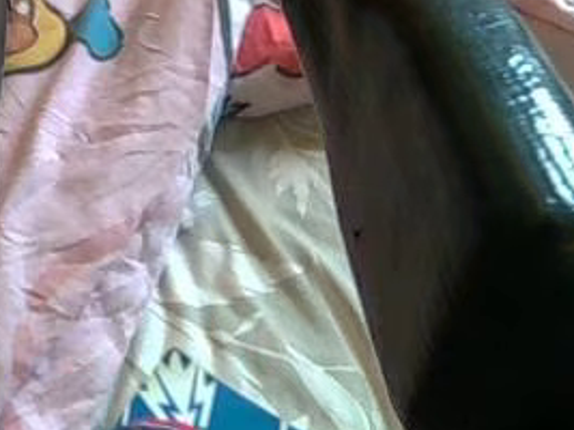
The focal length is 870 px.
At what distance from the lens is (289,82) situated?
0.509 m

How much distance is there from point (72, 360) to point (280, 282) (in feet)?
0.400

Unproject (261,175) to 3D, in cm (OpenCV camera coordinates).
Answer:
(-1.6, -2.3, 50.6)

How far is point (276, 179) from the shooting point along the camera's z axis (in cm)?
50.6

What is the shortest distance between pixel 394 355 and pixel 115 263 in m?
0.343

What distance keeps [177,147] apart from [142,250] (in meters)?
0.056

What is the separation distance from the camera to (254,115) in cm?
51.9

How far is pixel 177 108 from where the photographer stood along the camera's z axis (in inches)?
17.64

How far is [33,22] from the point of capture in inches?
18.25

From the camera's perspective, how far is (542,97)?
0.069 metres

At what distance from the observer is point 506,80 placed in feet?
0.223

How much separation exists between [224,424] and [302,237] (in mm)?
115

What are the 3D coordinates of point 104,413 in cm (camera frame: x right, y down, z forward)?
(-8.7, 9.3, 41.1)

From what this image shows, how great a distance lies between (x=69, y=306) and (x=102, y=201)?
0.175ft

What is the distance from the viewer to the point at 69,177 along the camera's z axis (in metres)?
0.419

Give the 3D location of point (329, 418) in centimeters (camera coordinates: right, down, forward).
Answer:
(1.8, 9.5, 43.4)

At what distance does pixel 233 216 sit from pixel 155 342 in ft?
0.285

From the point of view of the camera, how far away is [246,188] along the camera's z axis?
19.63 inches
